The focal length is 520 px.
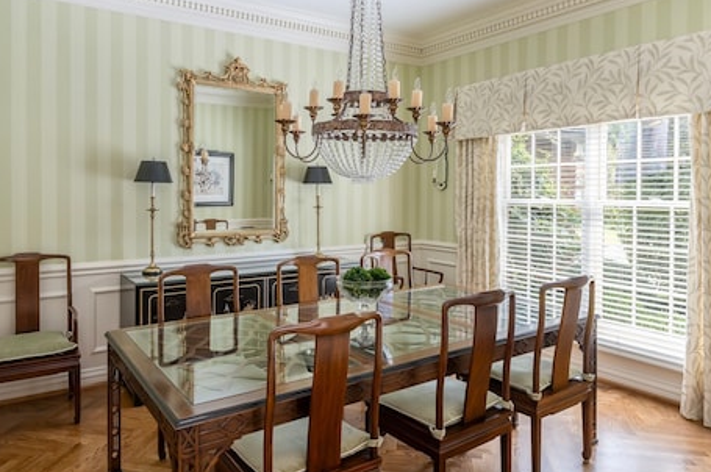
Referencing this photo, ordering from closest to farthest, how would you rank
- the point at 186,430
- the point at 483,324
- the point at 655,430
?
the point at 186,430 → the point at 483,324 → the point at 655,430

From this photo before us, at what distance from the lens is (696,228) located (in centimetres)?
340

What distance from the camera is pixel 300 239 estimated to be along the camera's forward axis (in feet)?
15.1

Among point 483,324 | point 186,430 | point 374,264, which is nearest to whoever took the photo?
point 186,430

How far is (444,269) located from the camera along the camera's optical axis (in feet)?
16.8

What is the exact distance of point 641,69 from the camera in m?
3.53

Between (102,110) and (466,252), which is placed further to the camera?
(466,252)

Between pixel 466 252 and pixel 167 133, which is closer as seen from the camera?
pixel 167 133

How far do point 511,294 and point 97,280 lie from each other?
2760 mm

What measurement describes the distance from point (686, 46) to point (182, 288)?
358 centimetres

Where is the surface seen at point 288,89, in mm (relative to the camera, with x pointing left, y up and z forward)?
(580, 1256, 4353)

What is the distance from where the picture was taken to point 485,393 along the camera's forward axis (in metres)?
2.39

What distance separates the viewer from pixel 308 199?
463cm

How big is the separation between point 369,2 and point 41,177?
275 cm

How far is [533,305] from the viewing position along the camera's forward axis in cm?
441

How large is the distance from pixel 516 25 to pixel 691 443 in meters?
3.15

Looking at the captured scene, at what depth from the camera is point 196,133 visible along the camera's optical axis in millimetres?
3915

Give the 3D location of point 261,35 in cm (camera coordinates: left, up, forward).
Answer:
(78, 168, 419)

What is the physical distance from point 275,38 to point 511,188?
2.39 m

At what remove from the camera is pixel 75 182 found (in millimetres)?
3452

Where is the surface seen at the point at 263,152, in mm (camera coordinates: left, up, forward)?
(779, 705, 4281)

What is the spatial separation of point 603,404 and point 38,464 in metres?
3.44

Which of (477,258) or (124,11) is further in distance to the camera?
(477,258)
